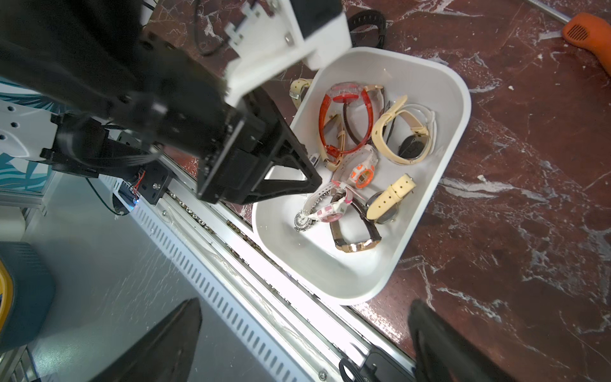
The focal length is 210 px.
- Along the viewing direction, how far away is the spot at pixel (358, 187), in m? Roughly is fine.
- ~0.27 meters
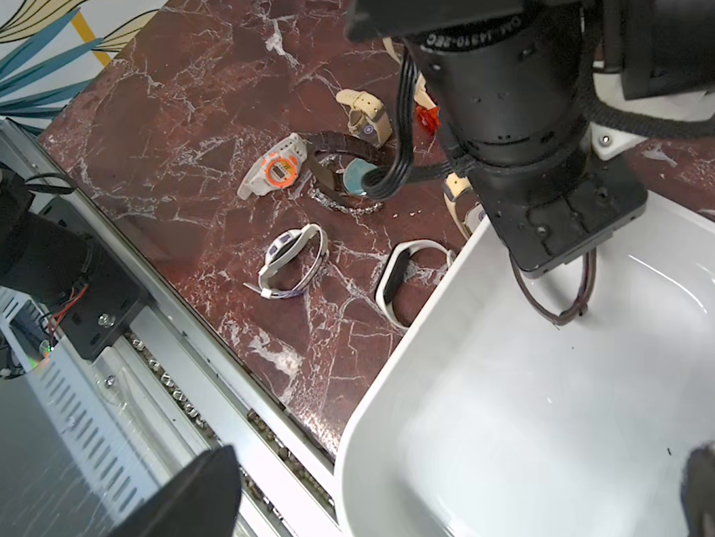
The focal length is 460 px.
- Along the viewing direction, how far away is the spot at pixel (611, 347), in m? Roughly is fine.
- ~0.28 meters
